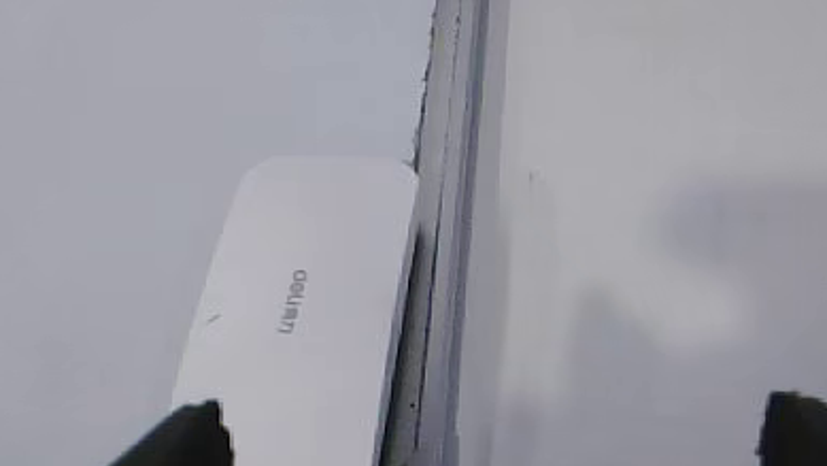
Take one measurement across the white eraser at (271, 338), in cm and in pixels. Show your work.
True size ≈ 6.4 cm
Edges: (191, 326), (395, 358)
Apparent size = √((395 - 191)² + (358 - 326)²) = 206 px
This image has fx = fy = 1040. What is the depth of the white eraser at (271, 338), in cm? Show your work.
Distance = focal length · true size / apparent size = 1040 · 6.4 / 206 = 32.3 cm
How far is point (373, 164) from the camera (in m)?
0.363
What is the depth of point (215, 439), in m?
0.113
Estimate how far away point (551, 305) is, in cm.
36.8
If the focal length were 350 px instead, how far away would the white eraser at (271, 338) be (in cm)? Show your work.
Distance = focal length · true size / apparent size = 350 · 6.4 / 206 = 10.9 cm
